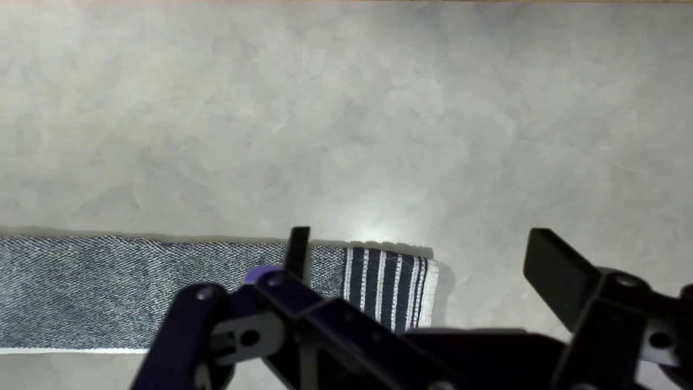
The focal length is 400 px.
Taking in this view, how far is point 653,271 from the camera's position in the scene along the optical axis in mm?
505

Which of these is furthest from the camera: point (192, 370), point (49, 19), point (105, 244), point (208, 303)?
point (105, 244)

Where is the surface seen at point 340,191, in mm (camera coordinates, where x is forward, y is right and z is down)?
(456, -8, -7)

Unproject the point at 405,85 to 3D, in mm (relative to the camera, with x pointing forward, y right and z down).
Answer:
(427, 63, -120)

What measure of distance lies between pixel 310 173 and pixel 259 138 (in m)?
0.07

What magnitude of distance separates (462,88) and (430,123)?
50mm

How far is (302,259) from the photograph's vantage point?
0.13 m

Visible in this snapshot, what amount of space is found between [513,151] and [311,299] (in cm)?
41.0

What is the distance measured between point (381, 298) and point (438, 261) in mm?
83

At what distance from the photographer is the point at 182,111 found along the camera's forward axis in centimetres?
42.6

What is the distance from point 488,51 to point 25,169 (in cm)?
51.9

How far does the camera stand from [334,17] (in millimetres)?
406

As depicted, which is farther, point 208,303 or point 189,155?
point 189,155

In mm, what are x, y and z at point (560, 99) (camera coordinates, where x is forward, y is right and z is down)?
(440, 236, -108)

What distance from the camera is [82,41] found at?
1.330ft

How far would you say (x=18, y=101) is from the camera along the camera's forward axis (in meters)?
0.42

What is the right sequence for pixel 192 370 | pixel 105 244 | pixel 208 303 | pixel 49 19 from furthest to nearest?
pixel 105 244
pixel 49 19
pixel 208 303
pixel 192 370

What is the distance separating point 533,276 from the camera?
156mm

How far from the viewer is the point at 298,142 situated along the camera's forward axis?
0.44 metres

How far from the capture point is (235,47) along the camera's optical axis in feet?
1.34

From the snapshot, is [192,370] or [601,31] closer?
[192,370]

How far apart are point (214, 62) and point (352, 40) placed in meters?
0.14
